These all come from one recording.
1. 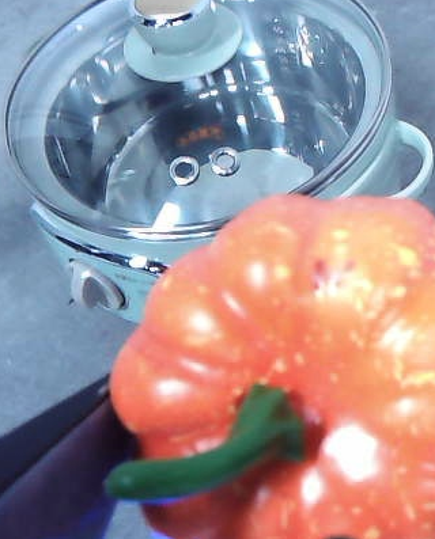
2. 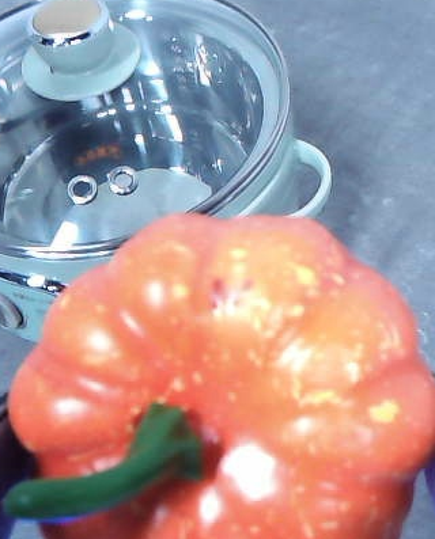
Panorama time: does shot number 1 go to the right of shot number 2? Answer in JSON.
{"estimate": "no"}
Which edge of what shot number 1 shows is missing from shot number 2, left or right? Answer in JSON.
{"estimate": "left"}
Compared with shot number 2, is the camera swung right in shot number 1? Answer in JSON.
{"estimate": "no"}
